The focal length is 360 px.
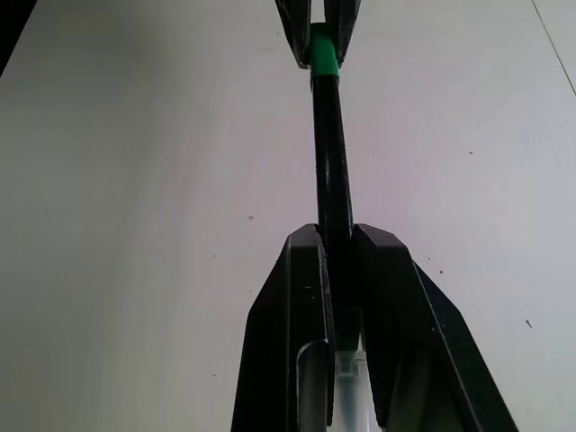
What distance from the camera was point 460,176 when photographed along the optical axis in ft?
0.693

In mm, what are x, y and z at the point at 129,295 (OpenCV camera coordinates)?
(-64, 33, 148)

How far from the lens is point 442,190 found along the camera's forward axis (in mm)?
204

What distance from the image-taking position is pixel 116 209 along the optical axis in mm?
166

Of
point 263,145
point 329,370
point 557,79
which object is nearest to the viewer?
point 329,370

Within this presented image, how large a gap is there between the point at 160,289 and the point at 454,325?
122 mm

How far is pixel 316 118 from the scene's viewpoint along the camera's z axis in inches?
4.03

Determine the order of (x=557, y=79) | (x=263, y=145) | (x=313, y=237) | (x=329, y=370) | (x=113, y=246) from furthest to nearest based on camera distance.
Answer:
(x=557, y=79)
(x=263, y=145)
(x=113, y=246)
(x=313, y=237)
(x=329, y=370)

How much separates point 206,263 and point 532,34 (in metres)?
0.337

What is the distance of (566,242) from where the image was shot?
0.661ft

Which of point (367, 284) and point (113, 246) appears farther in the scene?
point (113, 246)

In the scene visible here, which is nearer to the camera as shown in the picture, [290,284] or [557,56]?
[290,284]

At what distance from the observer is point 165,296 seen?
0.492 feet

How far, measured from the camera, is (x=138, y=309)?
0.478ft

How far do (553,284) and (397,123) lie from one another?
12.4 centimetres

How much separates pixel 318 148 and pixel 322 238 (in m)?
0.026

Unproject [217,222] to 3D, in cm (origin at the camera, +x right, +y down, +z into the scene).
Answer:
(-3.2, 0.3, 17.1)

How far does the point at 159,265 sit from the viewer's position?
156mm

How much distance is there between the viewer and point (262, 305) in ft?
0.216

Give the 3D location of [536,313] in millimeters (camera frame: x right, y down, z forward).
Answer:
(127, 49, 175)

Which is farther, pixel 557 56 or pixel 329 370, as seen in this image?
pixel 557 56

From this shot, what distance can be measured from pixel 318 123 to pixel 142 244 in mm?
101

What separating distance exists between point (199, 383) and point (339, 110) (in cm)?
11.2
